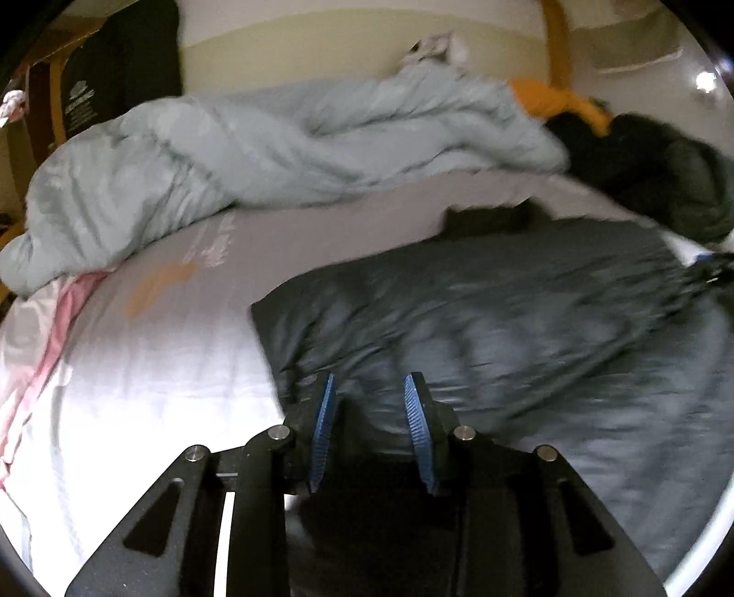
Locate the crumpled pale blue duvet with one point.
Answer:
(275, 152)
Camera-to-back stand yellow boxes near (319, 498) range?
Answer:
I can't spot any back stand yellow boxes.
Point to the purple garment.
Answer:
I don't see the purple garment anywhere in the frame.
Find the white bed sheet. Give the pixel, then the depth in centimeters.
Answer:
(138, 391), 19.4 cm
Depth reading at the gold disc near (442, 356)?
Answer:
No gold disc in view, so I can't say.
